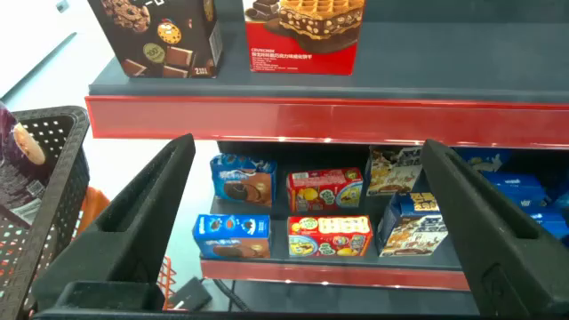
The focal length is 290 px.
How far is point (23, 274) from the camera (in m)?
0.218
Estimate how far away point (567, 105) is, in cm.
23.7
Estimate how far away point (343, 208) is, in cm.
65.5
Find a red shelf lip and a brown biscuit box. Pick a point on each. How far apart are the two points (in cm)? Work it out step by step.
Red shelf lip: pixel (468, 124), depth ≈ 24.3 cm
Brown biscuit box: pixel (163, 34), depth ≈ 24.2 cm
Difference across the image ≈ 26.9 cm
Depth difference = 24.3 − 24.2 = 0.1 cm
Total distance = √(difference across the image² + depth difference²) = √(26.9² + 0.1²) = 26.9 cm
